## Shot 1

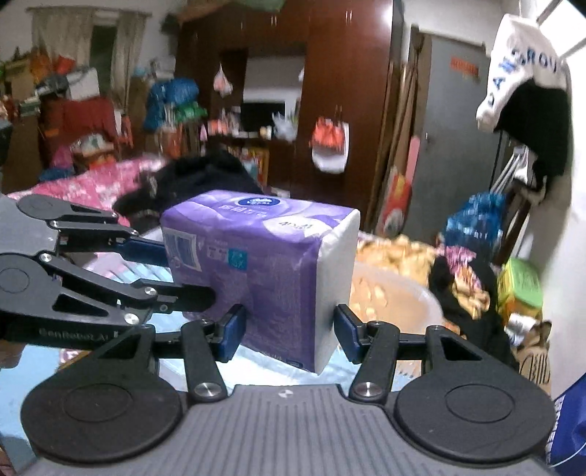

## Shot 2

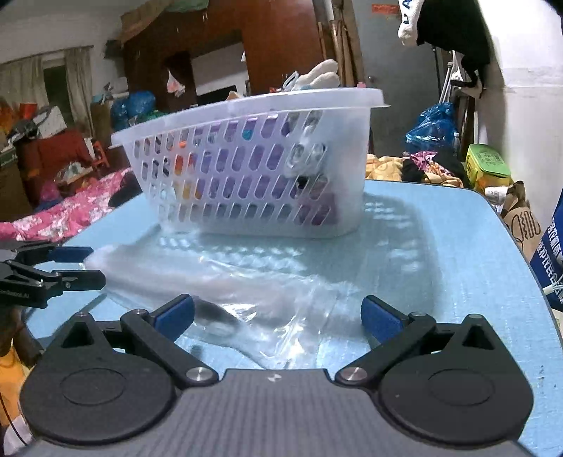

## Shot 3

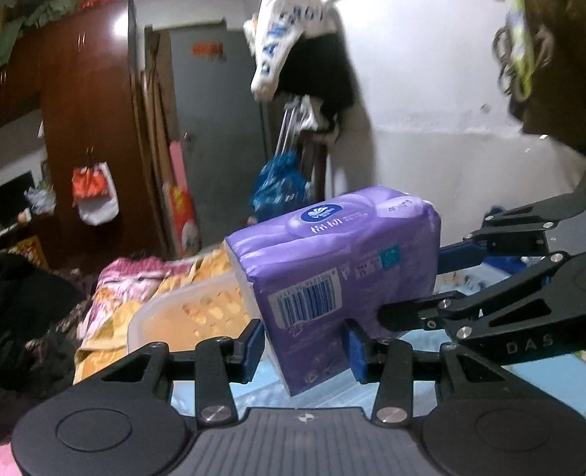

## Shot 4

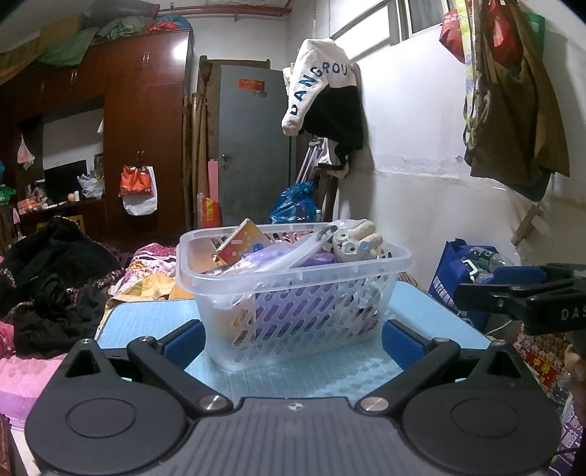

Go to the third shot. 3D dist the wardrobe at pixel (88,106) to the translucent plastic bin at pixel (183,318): 226 centimetres.
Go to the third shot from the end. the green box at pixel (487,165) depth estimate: 77 centimetres.
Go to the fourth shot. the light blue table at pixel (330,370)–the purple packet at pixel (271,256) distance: 15 centimetres.
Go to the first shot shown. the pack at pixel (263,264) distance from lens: 12 centimetres.
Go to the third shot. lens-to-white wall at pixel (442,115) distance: 82 centimetres.
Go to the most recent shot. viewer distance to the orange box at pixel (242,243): 39 centimetres.
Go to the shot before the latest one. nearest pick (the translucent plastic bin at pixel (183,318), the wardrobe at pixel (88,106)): The translucent plastic bin.
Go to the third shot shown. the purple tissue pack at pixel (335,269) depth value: 14 centimetres.
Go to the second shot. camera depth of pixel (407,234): 23 centimetres.
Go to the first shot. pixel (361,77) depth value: 190 centimetres.
